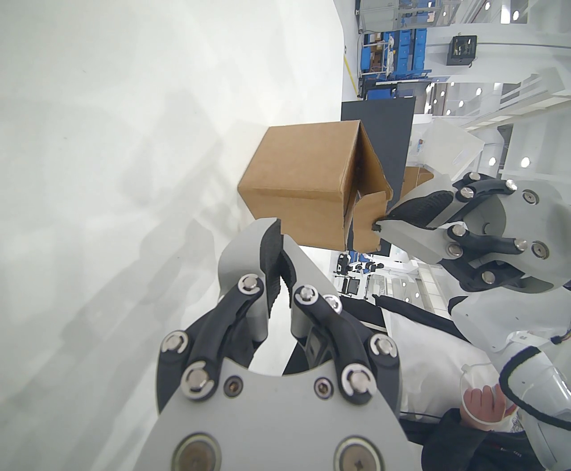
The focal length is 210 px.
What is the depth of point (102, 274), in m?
0.09
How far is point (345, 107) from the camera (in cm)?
98.2
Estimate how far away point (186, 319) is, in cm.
13.5
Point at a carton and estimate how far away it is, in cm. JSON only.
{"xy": [302, 179], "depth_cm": 15.4}
